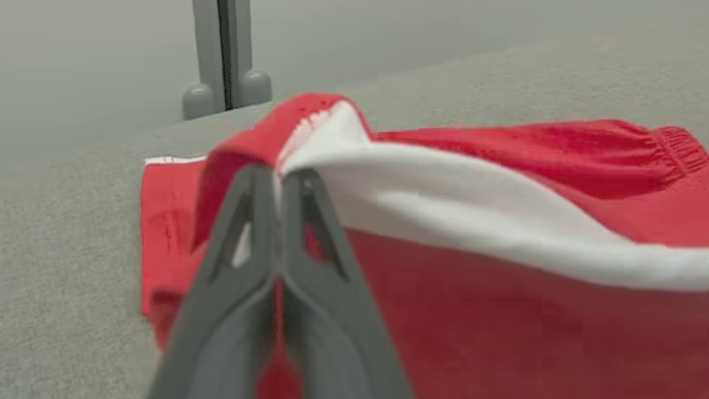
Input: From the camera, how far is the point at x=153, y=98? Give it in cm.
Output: The depth is 69.1 cm.
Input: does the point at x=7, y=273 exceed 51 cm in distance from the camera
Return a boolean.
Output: False
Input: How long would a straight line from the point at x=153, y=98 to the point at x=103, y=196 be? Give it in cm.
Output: About 36.4 cm apart.
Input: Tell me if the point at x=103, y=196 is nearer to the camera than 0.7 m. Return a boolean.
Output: True
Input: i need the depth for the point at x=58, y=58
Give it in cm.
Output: That's 61.3 cm.
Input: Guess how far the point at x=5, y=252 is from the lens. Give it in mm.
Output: 311 mm.
